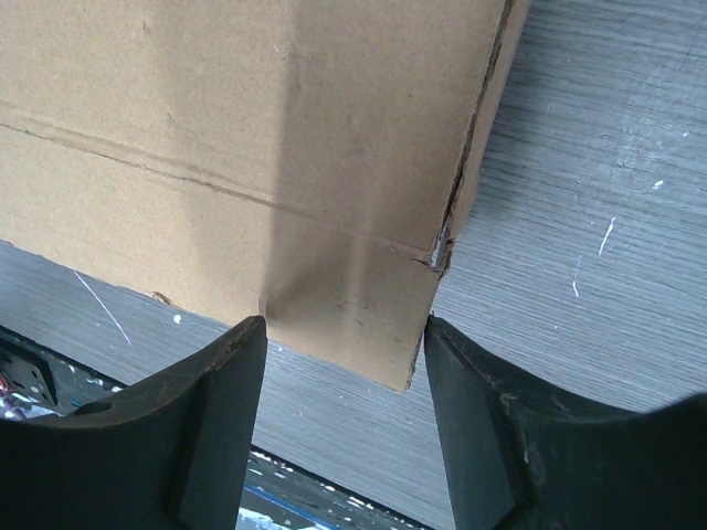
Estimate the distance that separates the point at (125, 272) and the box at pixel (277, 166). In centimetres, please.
8.4
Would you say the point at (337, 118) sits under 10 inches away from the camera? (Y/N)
Y
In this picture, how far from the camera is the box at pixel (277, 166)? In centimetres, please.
12.5
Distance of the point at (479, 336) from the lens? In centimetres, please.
21.3
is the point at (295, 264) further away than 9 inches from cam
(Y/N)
N
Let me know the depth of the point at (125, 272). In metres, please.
0.167
